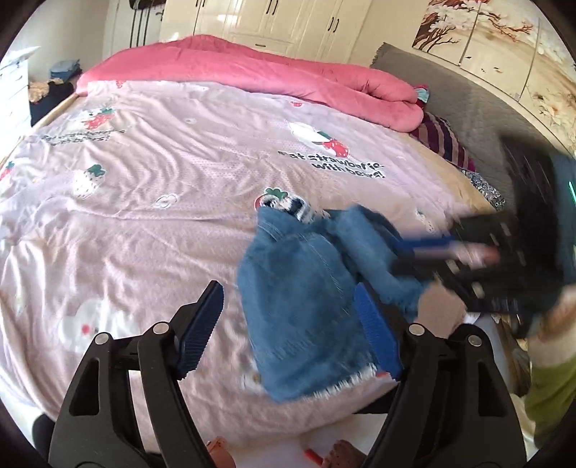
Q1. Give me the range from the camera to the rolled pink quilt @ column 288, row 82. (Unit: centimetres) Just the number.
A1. 63.1

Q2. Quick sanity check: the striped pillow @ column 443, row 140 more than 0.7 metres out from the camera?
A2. Yep

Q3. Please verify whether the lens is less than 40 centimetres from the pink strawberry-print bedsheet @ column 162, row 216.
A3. Yep

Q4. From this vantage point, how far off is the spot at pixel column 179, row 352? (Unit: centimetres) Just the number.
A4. 6.3

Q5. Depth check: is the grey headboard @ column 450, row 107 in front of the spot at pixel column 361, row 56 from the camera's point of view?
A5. Yep

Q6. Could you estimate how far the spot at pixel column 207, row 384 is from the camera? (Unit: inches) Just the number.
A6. 5.9

